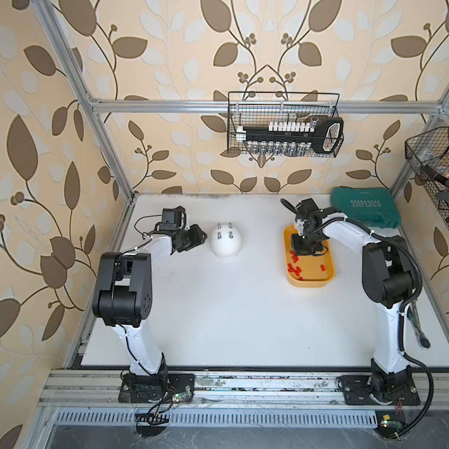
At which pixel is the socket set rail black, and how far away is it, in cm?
(299, 137), 84.8 cm
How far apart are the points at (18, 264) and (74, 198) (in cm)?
28.9
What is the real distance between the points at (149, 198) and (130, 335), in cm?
77.9
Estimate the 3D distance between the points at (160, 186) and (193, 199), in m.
0.16
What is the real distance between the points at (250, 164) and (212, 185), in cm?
20.4
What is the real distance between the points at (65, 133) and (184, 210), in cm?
42.6
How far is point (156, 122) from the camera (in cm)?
99.3
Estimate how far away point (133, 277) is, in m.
0.52
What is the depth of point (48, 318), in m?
0.77
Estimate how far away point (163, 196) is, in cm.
122.8
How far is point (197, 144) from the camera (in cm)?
105.5
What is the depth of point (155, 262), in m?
0.64
